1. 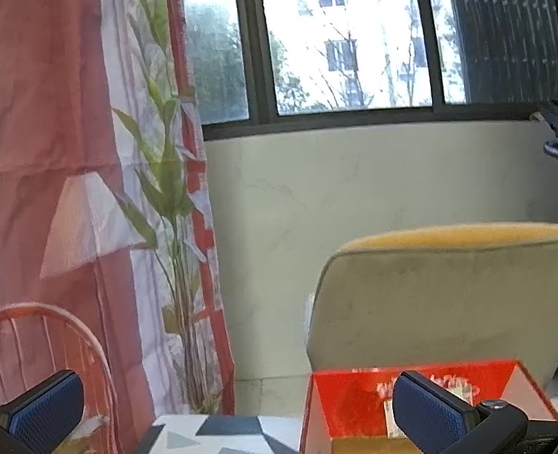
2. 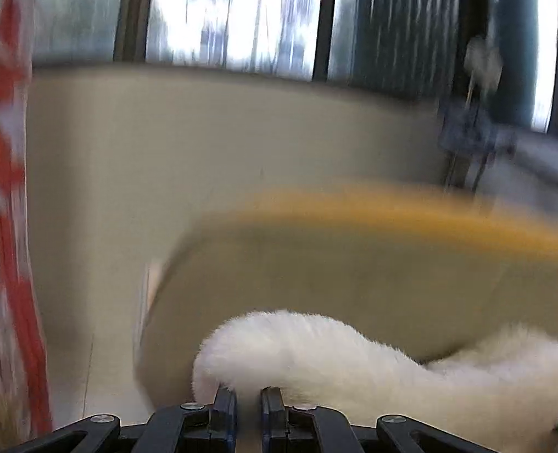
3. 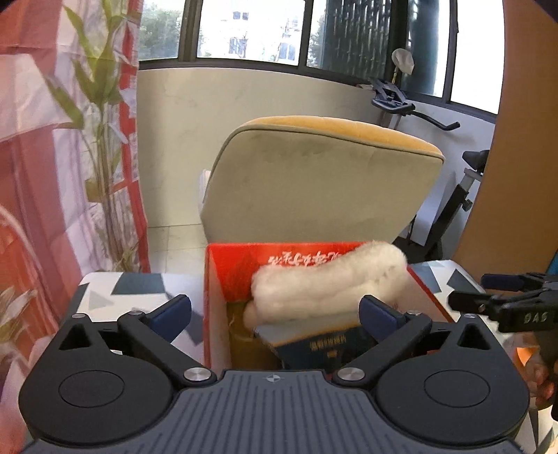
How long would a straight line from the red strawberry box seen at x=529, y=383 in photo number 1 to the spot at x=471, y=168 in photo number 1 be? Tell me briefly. 1.47 m or so.
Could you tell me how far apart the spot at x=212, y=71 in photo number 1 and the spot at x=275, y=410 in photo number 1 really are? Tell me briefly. Estimated: 1.43 m.
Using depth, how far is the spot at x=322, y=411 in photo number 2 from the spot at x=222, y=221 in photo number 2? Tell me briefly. The distance is about 0.15 m.
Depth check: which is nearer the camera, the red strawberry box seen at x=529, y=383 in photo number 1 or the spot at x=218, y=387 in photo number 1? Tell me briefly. The red strawberry box seen at x=529, y=383 in photo number 1.
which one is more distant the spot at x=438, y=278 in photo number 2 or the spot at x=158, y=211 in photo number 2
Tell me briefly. Probably the spot at x=158, y=211 in photo number 2.
